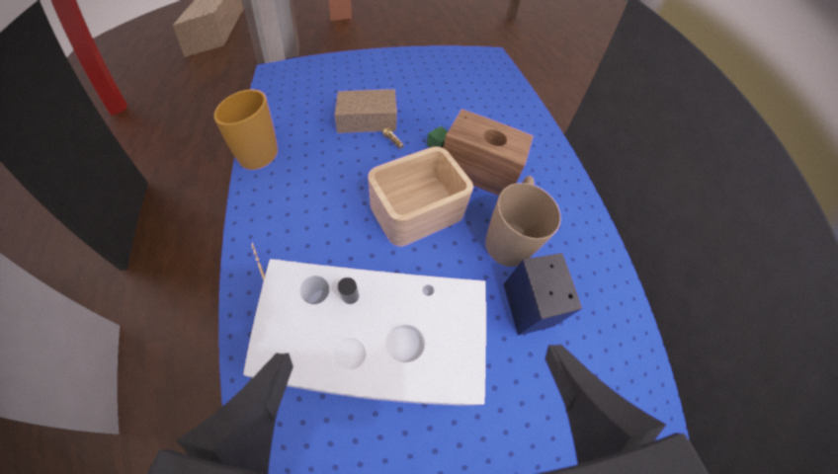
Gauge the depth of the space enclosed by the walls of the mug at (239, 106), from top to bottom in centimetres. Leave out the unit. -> 9.0
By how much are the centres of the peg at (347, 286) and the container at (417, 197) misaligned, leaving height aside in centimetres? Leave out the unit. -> 15.6
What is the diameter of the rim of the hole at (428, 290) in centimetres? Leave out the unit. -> 1.2
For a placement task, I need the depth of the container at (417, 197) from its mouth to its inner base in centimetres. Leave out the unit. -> 5.1
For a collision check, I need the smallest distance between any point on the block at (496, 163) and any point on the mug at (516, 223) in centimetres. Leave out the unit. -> 0.6
